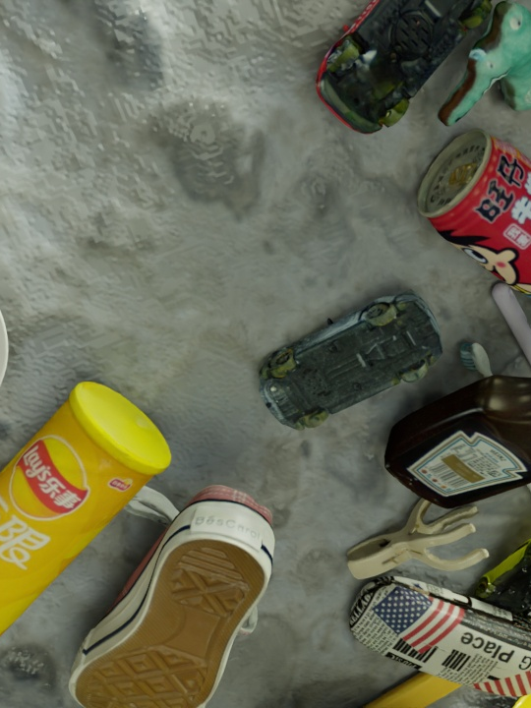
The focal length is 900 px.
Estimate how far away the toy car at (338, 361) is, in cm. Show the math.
Endpoints: (263, 400), (436, 321)
True size ≈ 12.0 cm
Apparent size = √((436 − 263)² + (400 − 321)²) = 190 px
Distance from the camera = focal length × true size / apparent size = 900 × 12.0 / 190 = 56.8 cm
